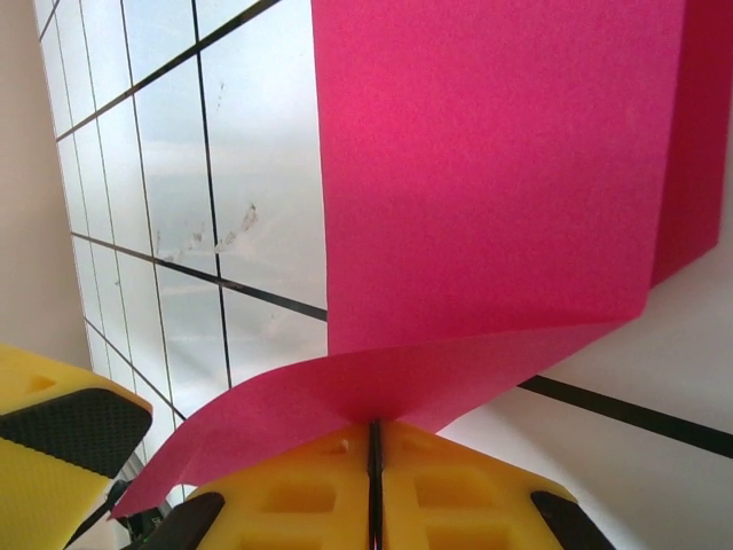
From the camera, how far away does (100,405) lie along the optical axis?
87 millimetres

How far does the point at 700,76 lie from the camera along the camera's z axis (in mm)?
62

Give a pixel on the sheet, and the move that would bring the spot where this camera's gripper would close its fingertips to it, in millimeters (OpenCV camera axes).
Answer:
[493,172], offset (23, -56, -4)

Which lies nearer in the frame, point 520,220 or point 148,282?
point 520,220

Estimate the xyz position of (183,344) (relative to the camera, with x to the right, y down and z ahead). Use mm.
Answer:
(-107, 38, 264)

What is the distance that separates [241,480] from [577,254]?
0.07 meters

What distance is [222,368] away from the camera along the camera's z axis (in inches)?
8.77

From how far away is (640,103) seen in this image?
0.218 ft

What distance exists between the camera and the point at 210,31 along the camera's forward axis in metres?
0.18

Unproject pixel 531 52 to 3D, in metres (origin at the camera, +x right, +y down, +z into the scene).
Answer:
(0.029, -0.039, 0.078)

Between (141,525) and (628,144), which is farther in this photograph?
(141,525)

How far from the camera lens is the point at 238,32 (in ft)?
0.53

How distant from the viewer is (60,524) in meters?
0.10

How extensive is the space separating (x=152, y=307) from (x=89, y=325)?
0.913 feet

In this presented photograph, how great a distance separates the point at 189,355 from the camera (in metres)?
0.26

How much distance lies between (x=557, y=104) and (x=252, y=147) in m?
0.12

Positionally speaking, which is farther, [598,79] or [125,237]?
[125,237]

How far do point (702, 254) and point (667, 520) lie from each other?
4.7 centimetres
